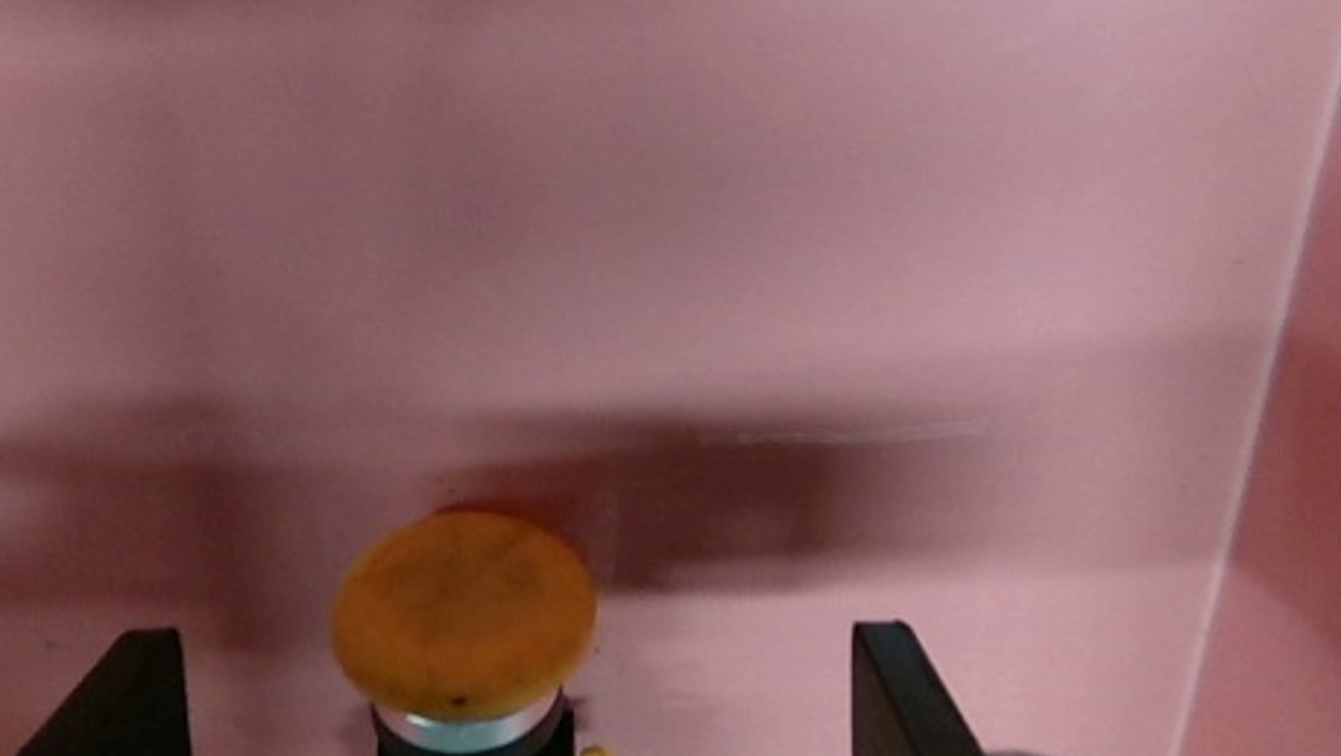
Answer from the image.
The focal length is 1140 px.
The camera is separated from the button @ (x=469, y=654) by 6.3 in.
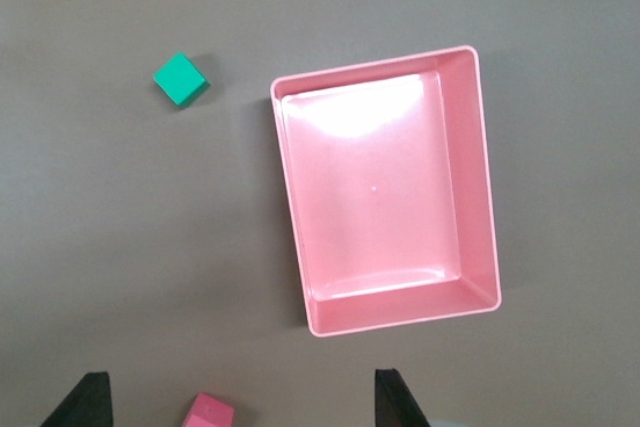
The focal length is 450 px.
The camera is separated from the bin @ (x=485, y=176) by 21.3 in.
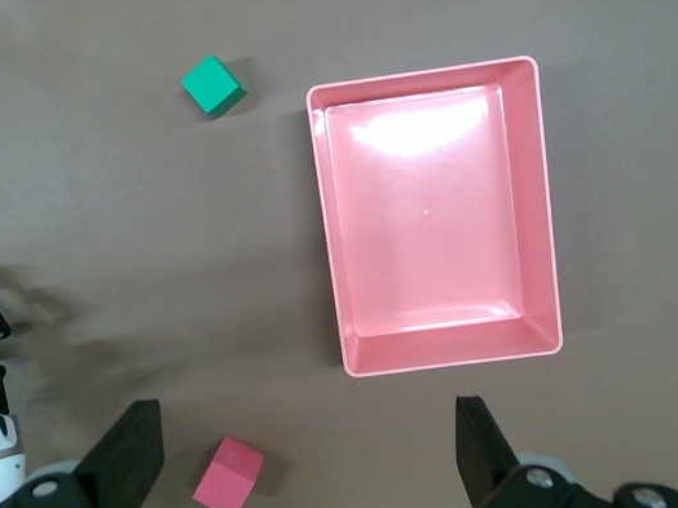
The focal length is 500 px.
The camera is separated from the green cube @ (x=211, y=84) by 22.7 in.
